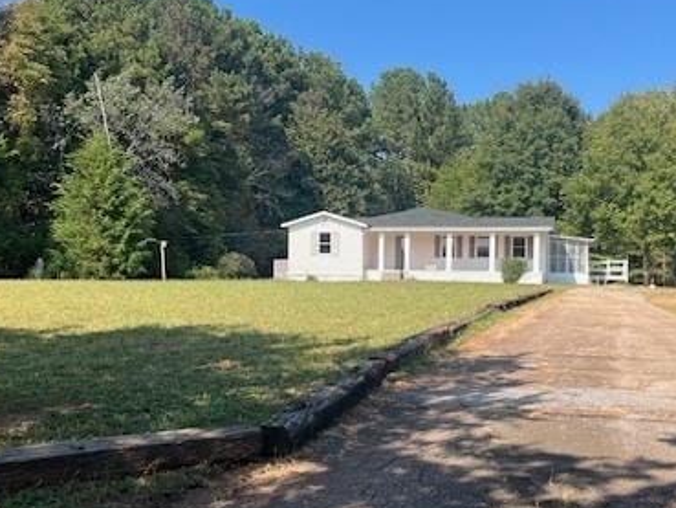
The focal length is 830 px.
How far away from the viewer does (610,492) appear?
420cm

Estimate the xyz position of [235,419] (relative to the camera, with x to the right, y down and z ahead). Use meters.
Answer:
(-0.66, 1.07, 5.39)

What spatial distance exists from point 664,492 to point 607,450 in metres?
0.87

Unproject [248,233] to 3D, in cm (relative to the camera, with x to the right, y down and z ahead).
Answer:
(-507, -114, 4772)

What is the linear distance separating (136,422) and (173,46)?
150 ft

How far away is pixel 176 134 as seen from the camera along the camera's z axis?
3596 cm

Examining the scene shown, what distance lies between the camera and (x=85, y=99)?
34266 millimetres

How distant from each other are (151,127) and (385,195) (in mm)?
28190

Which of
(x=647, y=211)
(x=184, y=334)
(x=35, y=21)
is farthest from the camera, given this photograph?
(x=647, y=211)

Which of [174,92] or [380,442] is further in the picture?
[174,92]

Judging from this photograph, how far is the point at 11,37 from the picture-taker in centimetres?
3284

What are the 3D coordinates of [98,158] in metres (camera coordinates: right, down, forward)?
(-8.70, -3.46, 30.88)

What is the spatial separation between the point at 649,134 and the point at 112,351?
39557 millimetres

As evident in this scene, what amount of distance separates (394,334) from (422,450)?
5.50 metres

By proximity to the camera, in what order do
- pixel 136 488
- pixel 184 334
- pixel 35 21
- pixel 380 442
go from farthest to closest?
pixel 35 21
pixel 184 334
pixel 380 442
pixel 136 488

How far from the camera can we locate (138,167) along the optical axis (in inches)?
1352

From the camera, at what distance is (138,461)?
14.2 ft

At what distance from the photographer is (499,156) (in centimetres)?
5306

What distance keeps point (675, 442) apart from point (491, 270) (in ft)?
106

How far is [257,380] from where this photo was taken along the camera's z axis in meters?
6.96

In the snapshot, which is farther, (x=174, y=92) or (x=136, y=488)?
(x=174, y=92)

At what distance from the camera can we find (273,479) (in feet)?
14.5

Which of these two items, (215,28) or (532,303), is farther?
(215,28)
